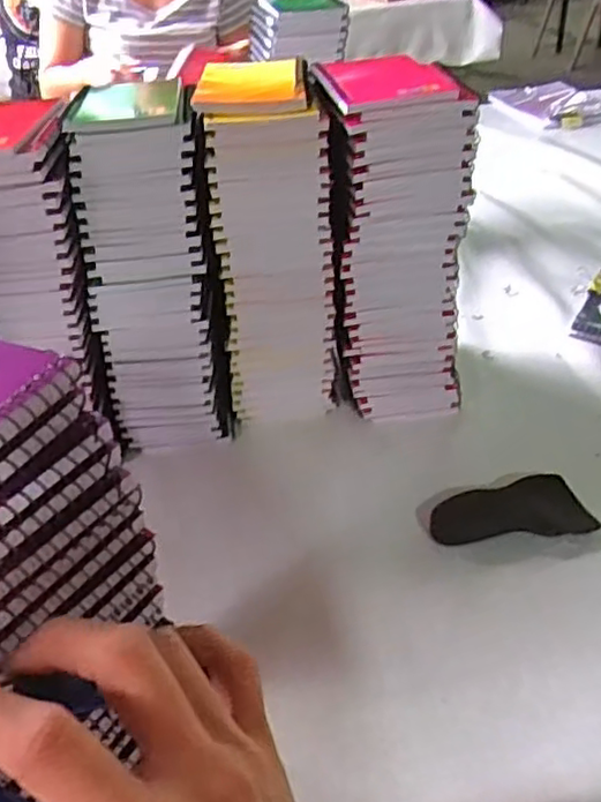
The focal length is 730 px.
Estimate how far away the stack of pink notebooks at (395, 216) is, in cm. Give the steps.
Opposite edges: (393, 56), (426, 415)
True size ≈ 30.1 cm
Size in the image = √((426 - 393)² + (415 - 56)²) = 361 px
Distance = focal length · true size / size in the image = 730 · 30.1 / 361 = 60.9 cm
